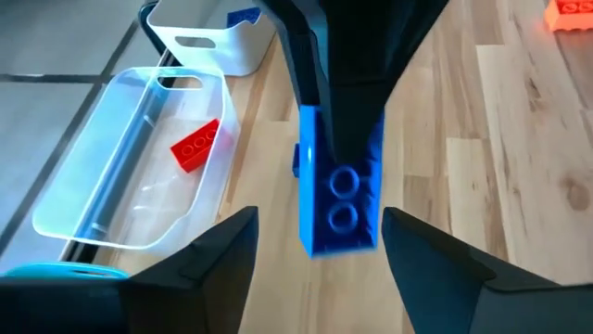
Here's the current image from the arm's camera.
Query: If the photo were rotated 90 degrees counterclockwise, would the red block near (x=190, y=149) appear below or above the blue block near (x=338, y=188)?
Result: below
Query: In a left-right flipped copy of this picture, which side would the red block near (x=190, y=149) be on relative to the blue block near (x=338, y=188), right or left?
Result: right
